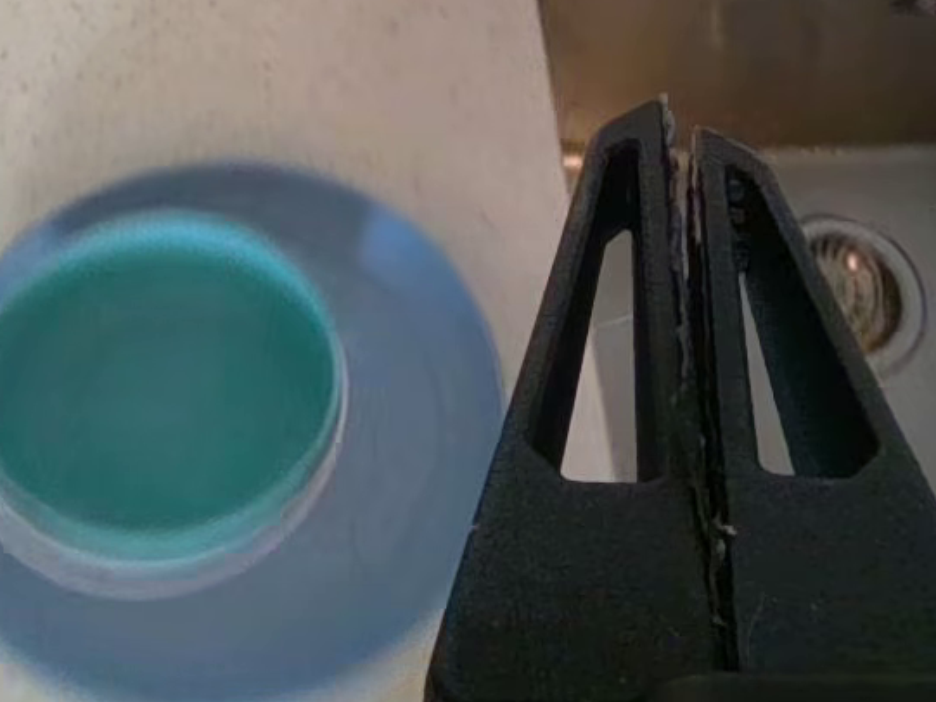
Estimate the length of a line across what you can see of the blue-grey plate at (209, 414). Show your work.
Actual size ~ 20.6 cm
Edges: (124, 701), (284, 167)
Apparent size = sqrt((284 - 124)**2 + (701 - 167)**2) = 557 px
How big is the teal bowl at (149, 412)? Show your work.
Actual size ~ 13.4 cm
Edges: (1, 544), (303, 277)
Apparent size = sqrt((303 - 1)**2 + (544 - 277)**2) = 403 px
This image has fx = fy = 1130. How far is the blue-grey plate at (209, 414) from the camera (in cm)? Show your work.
Depth = focal length * actual size / apparent size = 1130 * 20.6 / 557 = 41.8 cm
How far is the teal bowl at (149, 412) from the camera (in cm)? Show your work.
Depth = focal length * actual size / apparent size = 1130 * 13.4 / 403 = 37.6 cm
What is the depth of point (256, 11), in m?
0.520
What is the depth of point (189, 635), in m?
0.384
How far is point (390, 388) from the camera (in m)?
0.445
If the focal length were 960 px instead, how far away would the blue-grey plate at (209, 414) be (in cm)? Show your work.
Depth = focal length * actual size / apparent size = 960 * 20.6 / 557 = 35.5 cm
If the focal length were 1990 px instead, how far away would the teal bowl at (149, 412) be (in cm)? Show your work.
Depth = focal length * actual size / apparent size = 1990 * 13.4 / 403 = 66.2 cm
